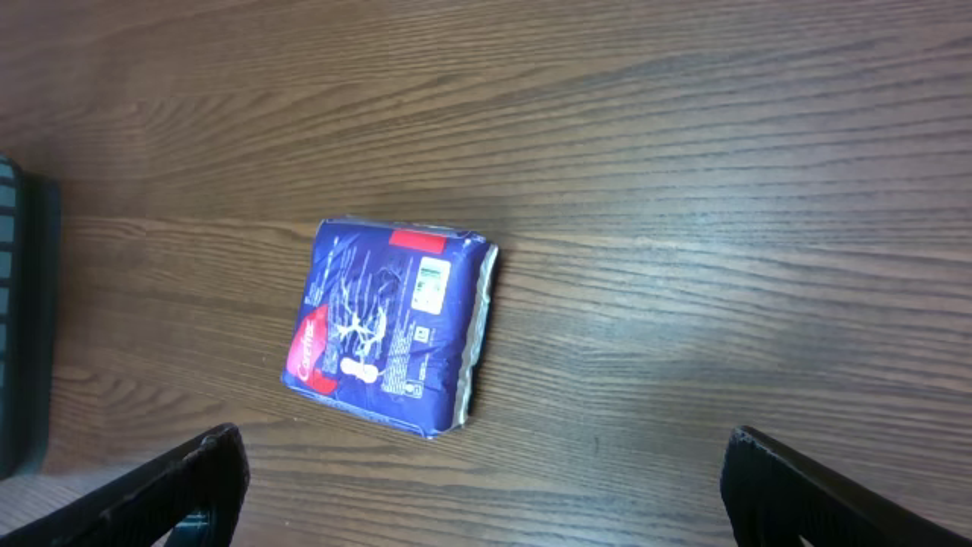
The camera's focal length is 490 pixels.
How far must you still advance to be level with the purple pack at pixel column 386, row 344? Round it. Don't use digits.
nineteen centimetres
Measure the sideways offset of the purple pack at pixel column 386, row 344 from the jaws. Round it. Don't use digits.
left by six centimetres
